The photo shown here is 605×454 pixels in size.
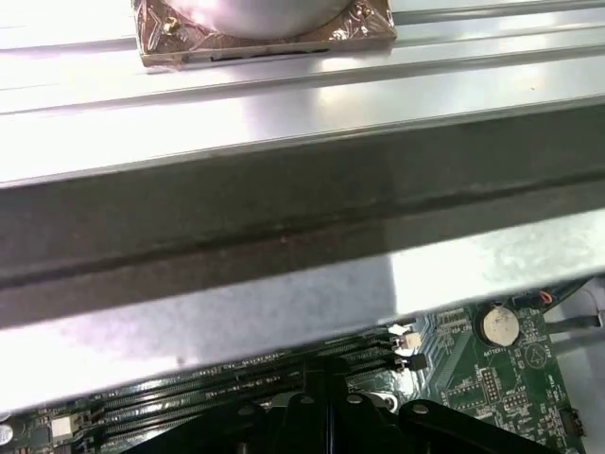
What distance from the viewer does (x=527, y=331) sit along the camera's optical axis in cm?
19.6

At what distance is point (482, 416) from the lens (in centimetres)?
18.5

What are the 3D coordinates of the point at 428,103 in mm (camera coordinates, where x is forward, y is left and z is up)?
(239, -82, 82)

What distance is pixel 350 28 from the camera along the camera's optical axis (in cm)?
23.4

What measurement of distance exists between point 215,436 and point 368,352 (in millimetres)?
112

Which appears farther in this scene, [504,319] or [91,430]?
[504,319]

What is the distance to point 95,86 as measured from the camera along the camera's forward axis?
214 millimetres

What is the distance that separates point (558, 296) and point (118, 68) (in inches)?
11.28

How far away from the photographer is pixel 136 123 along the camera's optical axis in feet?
0.699

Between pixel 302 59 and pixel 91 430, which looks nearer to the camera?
pixel 91 430

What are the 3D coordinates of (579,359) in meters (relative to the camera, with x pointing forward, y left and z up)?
(0.213, -0.160, -0.074)

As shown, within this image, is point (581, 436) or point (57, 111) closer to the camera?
point (581, 436)

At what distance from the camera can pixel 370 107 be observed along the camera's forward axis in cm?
23.4

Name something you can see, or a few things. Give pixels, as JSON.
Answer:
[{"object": "case wall", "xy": [283, 218]}]

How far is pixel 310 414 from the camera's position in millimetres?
93

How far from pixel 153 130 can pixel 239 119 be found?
49 mm

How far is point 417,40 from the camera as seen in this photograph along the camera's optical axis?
9.75 inches

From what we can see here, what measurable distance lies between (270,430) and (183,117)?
0.594ft
